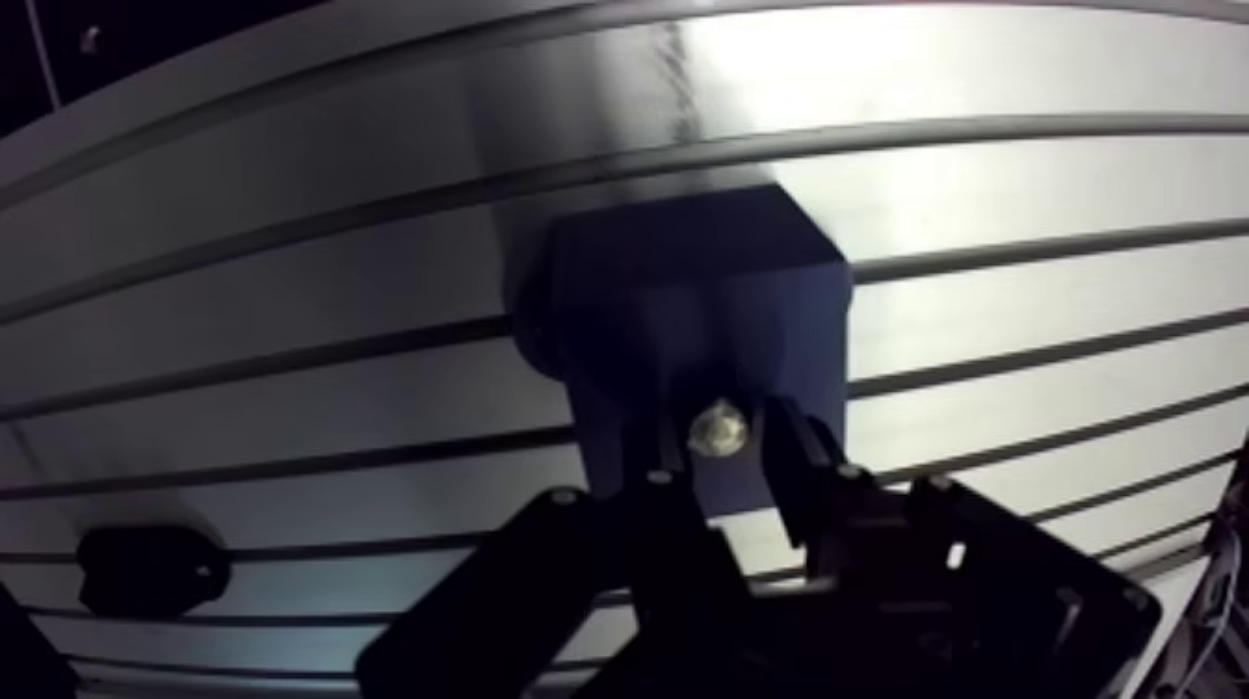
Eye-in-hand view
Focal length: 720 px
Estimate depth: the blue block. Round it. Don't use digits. seventeen centimetres
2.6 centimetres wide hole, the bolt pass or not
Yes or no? yes
